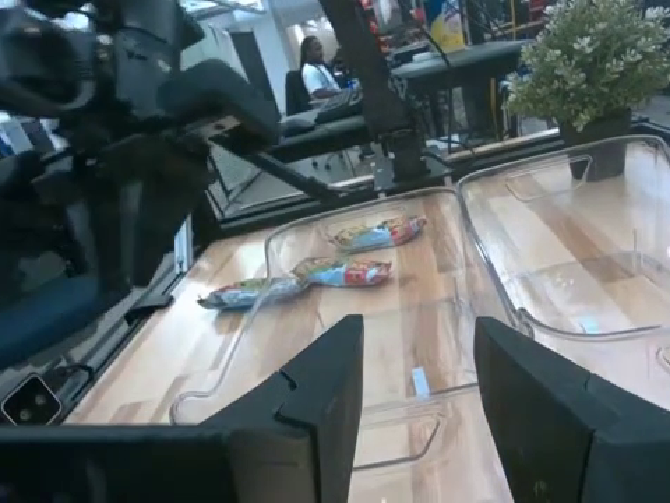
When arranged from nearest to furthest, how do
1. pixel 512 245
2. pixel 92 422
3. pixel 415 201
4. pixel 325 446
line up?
pixel 325 446 < pixel 92 422 < pixel 512 245 < pixel 415 201

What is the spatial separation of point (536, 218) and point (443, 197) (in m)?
0.165

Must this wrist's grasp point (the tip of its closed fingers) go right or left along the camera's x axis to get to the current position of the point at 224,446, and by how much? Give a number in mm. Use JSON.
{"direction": "left", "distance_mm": 29}

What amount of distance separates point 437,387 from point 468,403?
28 millimetres

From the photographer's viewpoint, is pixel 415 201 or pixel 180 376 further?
pixel 415 201

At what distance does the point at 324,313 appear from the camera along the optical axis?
1.502 feet

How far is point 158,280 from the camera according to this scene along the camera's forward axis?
662 mm

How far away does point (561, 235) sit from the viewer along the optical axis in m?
0.463

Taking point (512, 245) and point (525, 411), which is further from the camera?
point (512, 245)

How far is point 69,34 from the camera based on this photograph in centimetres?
23.2

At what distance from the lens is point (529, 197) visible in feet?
1.853

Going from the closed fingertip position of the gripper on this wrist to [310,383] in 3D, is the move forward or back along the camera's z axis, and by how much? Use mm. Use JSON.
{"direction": "back", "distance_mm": 37}

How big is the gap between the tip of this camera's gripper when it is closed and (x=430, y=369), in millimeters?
250

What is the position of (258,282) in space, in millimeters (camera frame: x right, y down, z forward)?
(-90, 38, 553)

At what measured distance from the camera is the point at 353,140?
115.7 centimetres

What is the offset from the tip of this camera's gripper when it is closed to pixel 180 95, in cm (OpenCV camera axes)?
(-9.8, -9.8, 12.9)

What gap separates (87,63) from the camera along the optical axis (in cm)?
24.0

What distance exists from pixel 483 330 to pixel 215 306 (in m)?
0.477

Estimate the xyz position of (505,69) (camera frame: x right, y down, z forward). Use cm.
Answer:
(46.4, -49.5, 118.7)

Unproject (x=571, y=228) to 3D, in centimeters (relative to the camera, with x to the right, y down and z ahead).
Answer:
(25.8, -2.5, 47.0)

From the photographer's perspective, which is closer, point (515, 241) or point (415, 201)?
point (515, 241)

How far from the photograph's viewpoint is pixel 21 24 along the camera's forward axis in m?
0.221

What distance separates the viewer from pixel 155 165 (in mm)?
257

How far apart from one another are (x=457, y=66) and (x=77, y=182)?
1.133 metres

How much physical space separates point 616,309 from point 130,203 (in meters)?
0.351

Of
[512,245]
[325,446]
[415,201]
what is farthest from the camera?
[415,201]

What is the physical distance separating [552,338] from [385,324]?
143mm
